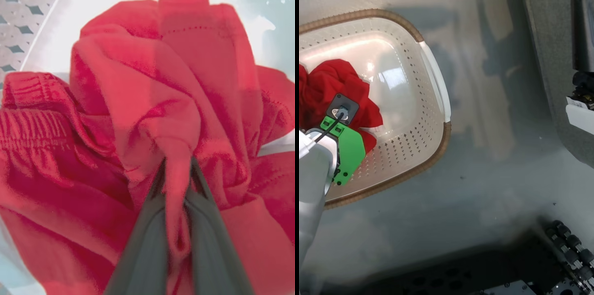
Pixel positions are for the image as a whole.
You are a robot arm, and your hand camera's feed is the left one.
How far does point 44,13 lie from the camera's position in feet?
0.437

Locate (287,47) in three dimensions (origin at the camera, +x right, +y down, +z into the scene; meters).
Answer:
(0.089, -0.063, 0.145)

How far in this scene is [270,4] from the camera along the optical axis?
0.139 m

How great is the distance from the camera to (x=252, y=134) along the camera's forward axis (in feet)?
0.429

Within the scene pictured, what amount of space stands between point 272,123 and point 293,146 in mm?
27

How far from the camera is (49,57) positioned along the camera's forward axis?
0.147m

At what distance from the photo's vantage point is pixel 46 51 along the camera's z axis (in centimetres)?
14.5

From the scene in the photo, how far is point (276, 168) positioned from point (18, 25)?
15.7cm

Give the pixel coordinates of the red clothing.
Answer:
(133, 102)

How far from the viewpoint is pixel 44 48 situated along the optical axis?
14.3cm

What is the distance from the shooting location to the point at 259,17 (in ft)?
0.468

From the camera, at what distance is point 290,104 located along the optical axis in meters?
0.142

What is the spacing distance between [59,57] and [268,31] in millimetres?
128

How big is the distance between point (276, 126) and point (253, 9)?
74mm

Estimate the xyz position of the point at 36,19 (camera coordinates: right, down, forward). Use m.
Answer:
(-0.058, -0.067, 0.132)
